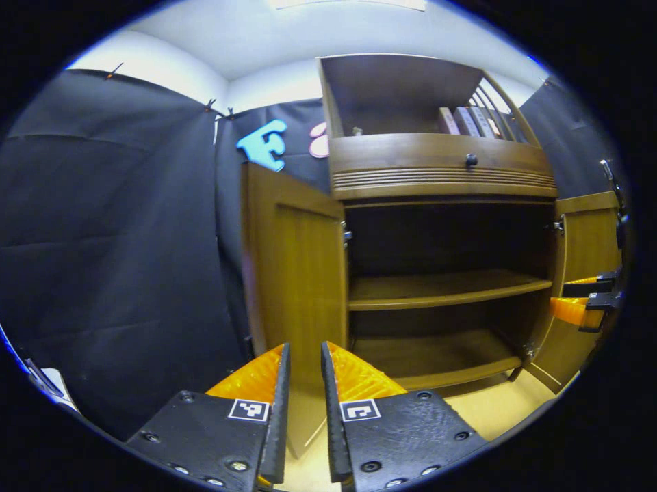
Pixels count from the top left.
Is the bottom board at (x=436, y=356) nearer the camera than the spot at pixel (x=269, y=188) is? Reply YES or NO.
NO
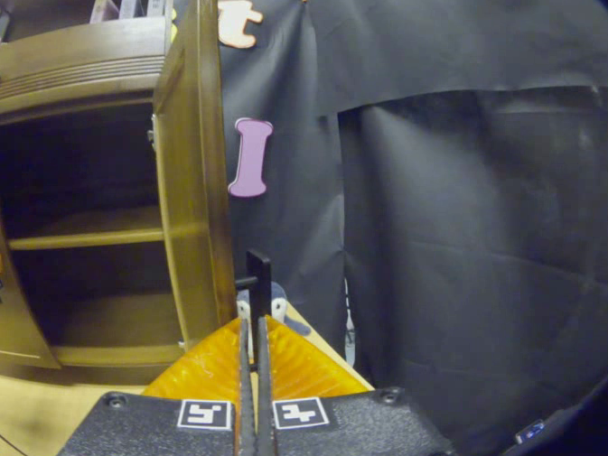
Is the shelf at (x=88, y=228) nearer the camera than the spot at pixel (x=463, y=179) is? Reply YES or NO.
YES
